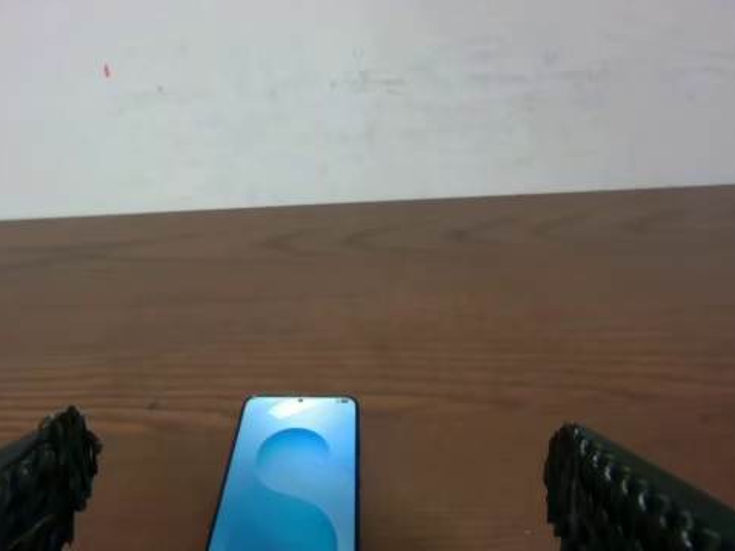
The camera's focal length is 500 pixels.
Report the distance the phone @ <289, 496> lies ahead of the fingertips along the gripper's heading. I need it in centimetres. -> 11.3
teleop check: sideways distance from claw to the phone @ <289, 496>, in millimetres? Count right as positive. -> -15
